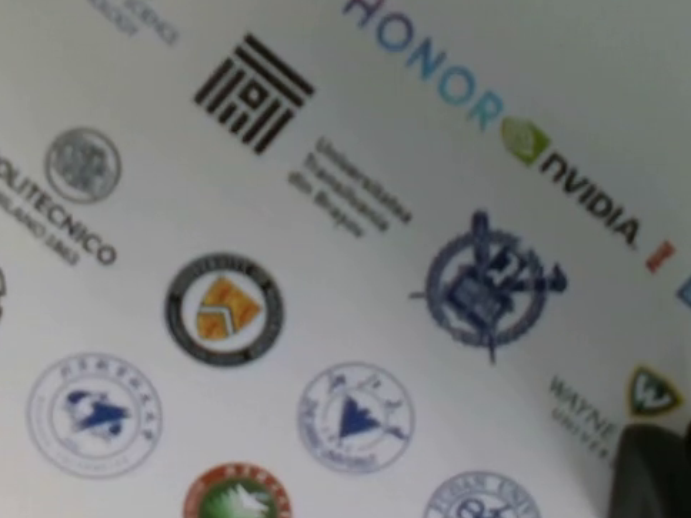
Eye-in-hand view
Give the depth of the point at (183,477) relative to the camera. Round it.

Somewhere near 0.13 meters.

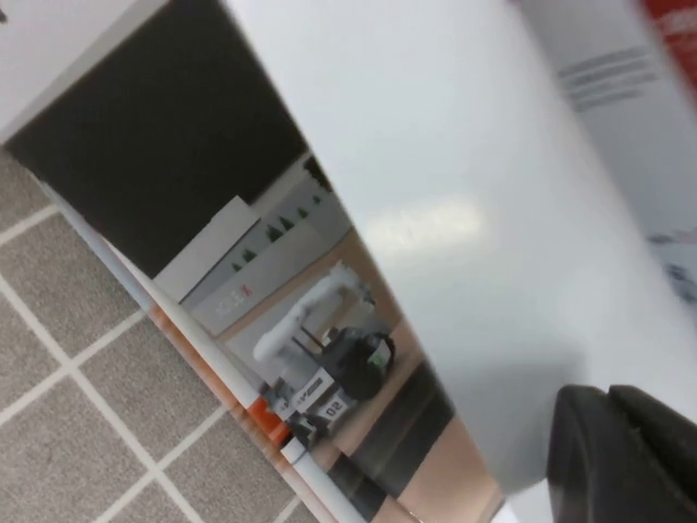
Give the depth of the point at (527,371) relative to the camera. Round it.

Somewhere near 0.12 meters.

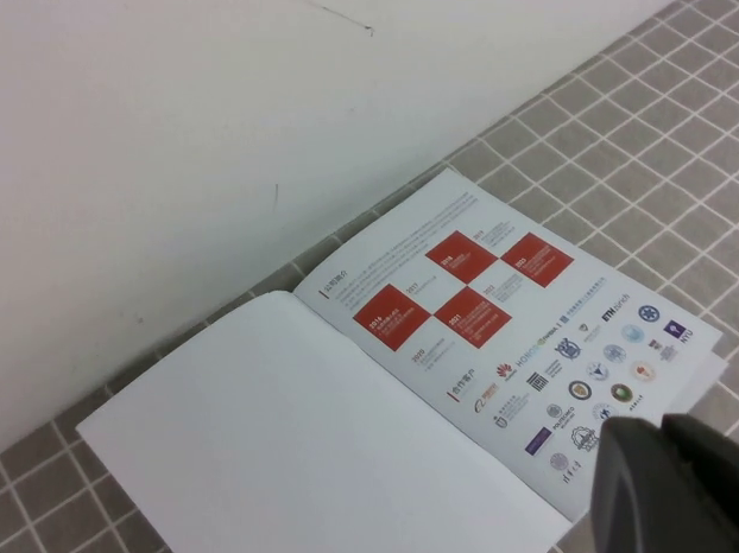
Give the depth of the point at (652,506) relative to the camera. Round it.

Somewhere near 0.08 meters.

